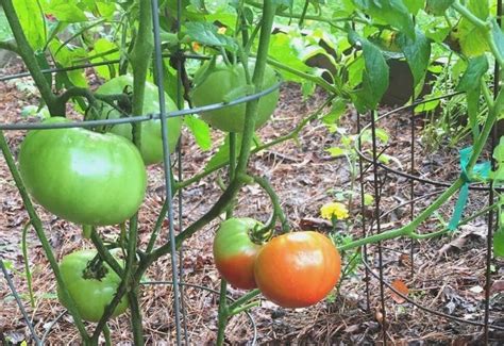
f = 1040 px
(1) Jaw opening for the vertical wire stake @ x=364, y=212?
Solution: 0.004m
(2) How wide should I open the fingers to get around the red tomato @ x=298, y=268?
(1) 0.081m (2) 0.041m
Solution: (1)
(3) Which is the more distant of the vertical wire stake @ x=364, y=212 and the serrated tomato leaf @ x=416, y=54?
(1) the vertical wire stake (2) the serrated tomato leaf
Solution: (1)
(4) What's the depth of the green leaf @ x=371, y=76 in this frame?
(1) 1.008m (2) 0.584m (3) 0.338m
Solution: (1)
